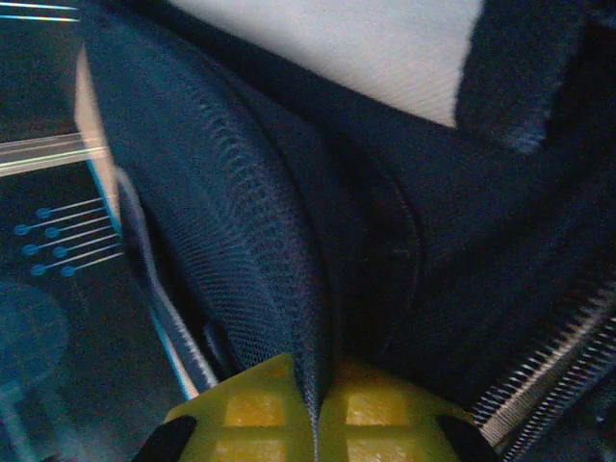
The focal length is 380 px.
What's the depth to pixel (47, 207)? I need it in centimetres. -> Approx. 66 cm.
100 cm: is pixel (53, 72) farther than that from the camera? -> No.
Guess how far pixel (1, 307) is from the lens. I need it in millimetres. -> Approx. 601 mm.
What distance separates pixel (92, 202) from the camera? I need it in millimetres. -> Approx. 699 mm.
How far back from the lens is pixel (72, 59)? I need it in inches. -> Approx. 19 in.
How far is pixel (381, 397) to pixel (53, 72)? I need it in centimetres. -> Approx. 60 cm.
